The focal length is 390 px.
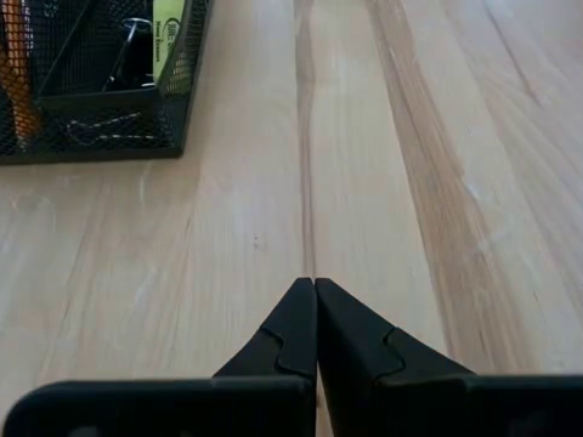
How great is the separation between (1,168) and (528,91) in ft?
0.88

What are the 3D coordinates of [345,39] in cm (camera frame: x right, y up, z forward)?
(3.2, 10.7, 23.8)

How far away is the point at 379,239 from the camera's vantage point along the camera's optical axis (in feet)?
0.52

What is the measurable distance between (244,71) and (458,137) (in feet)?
0.39

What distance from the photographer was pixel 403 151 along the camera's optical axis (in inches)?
7.29

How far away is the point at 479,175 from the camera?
0.578 ft

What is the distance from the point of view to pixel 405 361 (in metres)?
0.06

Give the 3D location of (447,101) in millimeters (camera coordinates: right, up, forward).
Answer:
(79, 60, 204)

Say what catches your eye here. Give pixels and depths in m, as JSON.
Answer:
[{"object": "organizer", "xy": [64, 73], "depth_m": 0.175}]

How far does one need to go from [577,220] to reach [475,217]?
40 millimetres

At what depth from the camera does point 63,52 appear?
6.84 inches

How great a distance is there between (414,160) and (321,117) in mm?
51

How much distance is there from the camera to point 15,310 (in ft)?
0.47

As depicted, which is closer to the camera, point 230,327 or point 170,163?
point 230,327

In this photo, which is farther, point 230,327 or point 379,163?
point 379,163

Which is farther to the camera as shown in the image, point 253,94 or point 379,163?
point 253,94

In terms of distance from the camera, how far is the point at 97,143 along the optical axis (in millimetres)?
178

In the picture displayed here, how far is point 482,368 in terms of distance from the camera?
13.0 cm
